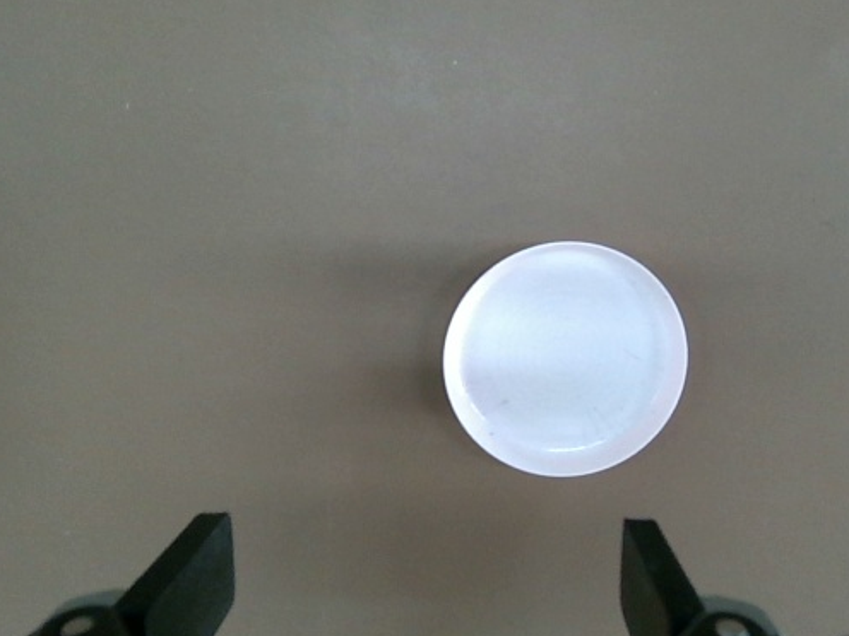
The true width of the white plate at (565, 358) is 0.186 metres.
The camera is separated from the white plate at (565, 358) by 0.519 metres.
